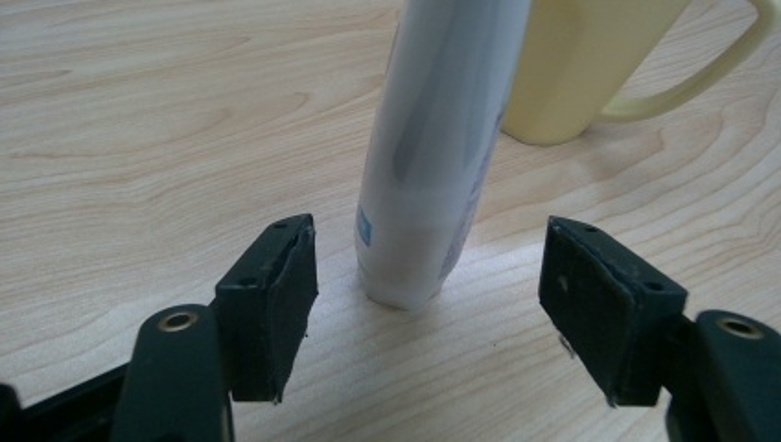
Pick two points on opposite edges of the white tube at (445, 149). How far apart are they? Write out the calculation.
Physical span: about 3.0 cm
Edge pixels: (373, 131), (488, 160)
Apparent span = sqrt((488 - 373)^2 + (160 - 131)^2) = 119 px
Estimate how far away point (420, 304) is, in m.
0.157
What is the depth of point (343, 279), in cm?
16.6
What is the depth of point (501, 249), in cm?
18.0
